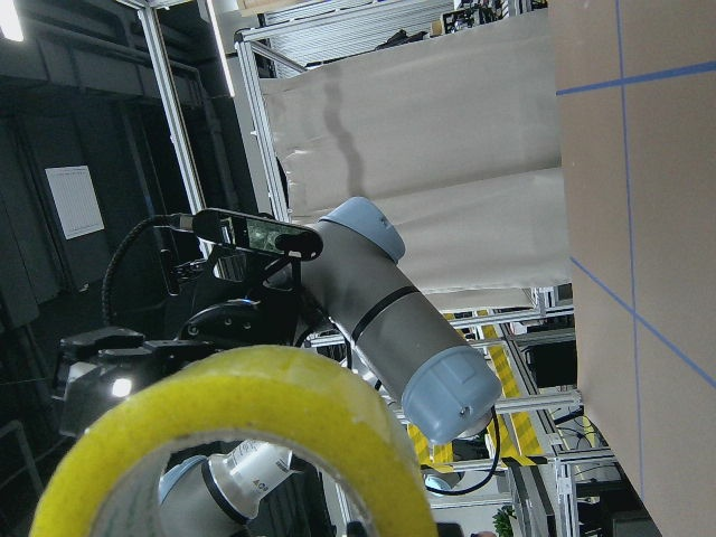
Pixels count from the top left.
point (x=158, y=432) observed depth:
12.0 centimeters
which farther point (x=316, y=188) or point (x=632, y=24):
Point (x=316, y=188)
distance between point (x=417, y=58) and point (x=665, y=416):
133.2 centimeters
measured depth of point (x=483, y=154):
176.6 centimeters
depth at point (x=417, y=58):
173.2 centimeters
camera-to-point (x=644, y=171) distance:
79.1 centimeters
